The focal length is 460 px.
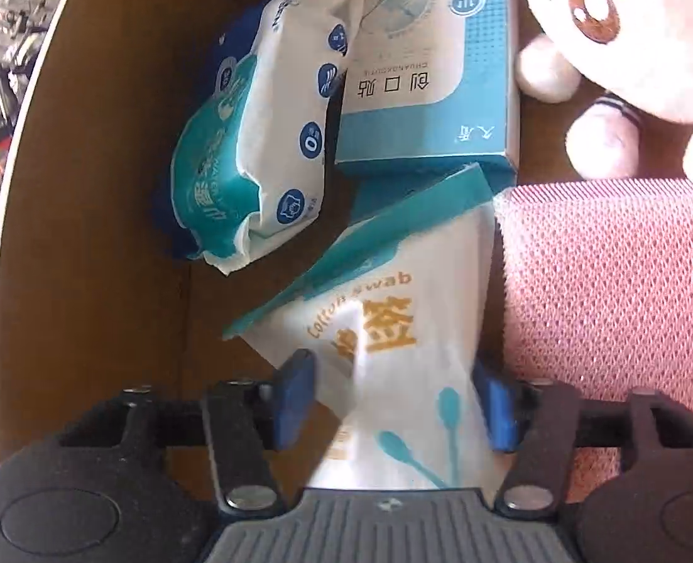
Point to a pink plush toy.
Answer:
[653,24]

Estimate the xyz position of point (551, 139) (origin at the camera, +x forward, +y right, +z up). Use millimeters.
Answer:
(135, 65, 45)

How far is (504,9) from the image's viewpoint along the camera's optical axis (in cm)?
12.5

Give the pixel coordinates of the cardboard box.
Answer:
[88, 181]

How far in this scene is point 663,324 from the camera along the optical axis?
4.00 inches

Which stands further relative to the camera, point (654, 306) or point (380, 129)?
point (380, 129)

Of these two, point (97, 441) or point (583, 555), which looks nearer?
point (583, 555)

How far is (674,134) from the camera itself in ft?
0.367

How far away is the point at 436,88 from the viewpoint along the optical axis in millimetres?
135

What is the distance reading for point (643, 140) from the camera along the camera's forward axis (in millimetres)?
117

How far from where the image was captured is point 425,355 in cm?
10.5

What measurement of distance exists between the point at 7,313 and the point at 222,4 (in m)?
0.166

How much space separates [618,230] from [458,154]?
0.051 m

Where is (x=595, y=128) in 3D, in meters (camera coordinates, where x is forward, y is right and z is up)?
(0.109, 0.066, 0.041)

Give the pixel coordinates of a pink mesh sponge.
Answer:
(626,300)

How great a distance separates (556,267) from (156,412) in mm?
102

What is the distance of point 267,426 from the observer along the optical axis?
0.291ft

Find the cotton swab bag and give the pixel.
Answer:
[384,369]

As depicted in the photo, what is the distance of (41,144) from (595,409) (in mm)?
179

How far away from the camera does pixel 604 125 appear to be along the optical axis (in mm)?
108

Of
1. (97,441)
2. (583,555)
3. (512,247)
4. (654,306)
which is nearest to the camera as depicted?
(583,555)
